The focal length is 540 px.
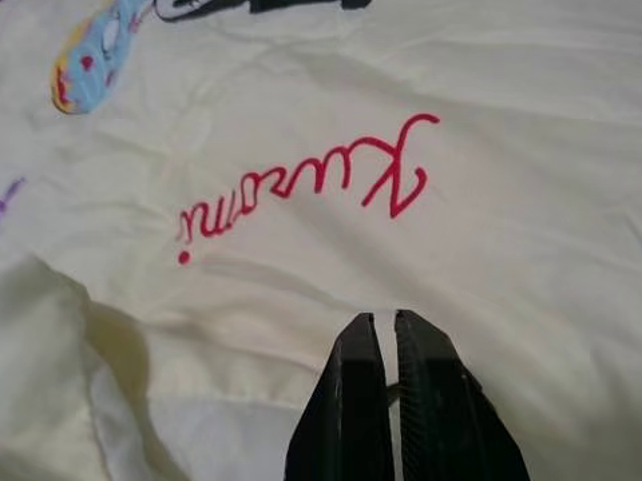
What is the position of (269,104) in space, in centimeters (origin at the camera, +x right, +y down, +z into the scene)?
(-2.7, -7.2, 29.3)

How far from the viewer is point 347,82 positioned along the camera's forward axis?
0.906 feet

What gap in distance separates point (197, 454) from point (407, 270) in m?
0.10

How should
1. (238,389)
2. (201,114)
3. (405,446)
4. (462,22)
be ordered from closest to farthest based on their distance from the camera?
(405,446) → (238,389) → (462,22) → (201,114)

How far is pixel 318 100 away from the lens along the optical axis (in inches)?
10.87

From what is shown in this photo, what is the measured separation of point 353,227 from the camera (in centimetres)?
22.7

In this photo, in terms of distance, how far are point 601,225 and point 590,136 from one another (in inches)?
1.62

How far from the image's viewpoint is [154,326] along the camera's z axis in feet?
0.76

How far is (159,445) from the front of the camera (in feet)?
0.58

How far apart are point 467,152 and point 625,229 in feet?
0.22

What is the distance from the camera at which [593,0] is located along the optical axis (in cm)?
25.4

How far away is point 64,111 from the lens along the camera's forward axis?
41.4 cm

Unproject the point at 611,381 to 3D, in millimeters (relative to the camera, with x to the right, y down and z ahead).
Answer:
(97, 47, 175)

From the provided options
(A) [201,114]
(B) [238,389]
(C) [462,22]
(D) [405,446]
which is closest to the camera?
(D) [405,446]

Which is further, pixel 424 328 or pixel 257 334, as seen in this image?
pixel 257 334

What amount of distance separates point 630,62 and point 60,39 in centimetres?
46.3

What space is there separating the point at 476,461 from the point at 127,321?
0.19 metres

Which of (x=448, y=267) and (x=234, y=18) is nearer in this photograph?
(x=448, y=267)

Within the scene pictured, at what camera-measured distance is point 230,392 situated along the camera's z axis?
0.18 m

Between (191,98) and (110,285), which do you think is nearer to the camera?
(110,285)

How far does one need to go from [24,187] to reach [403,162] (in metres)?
0.28

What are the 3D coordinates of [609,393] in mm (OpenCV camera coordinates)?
(95, 51, 174)

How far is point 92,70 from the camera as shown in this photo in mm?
426
